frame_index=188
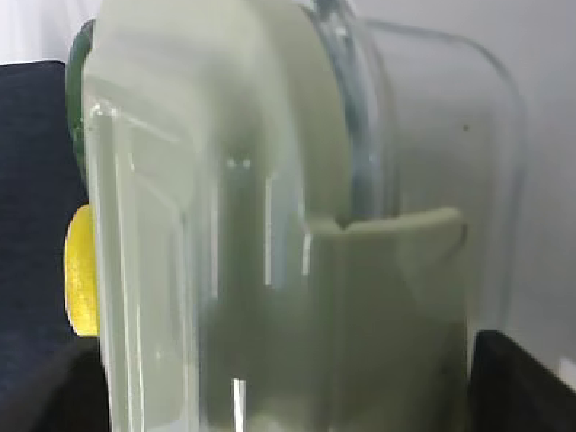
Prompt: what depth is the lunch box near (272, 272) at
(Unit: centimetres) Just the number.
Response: 9

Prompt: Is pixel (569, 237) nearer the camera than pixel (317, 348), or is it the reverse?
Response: pixel (317, 348)

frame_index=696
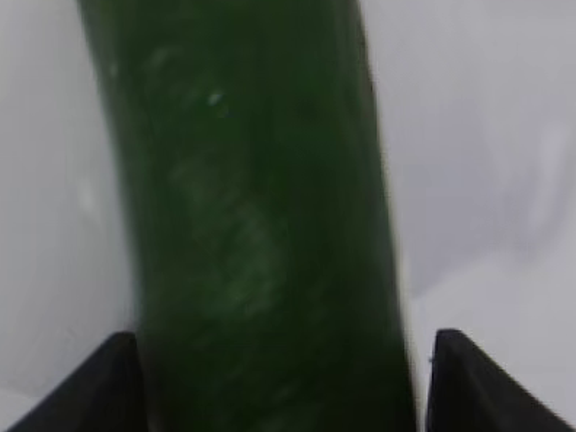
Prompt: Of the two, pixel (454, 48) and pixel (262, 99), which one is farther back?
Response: pixel (454, 48)

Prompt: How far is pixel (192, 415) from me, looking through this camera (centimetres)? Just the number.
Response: 10

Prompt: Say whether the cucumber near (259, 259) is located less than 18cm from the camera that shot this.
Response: yes

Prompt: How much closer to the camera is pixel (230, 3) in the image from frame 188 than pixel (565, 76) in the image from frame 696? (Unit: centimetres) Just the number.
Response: 5

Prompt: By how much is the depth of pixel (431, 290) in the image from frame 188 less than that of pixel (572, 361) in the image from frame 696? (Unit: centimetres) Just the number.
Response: 6

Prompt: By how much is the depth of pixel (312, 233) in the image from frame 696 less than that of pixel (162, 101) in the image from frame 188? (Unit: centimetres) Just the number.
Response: 2

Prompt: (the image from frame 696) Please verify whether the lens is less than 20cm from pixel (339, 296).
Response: yes

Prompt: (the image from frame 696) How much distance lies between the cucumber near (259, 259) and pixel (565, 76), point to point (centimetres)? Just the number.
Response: 9

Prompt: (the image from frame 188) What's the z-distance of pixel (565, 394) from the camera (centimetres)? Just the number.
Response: 10

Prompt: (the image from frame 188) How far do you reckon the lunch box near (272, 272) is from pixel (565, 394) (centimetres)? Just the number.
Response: 4

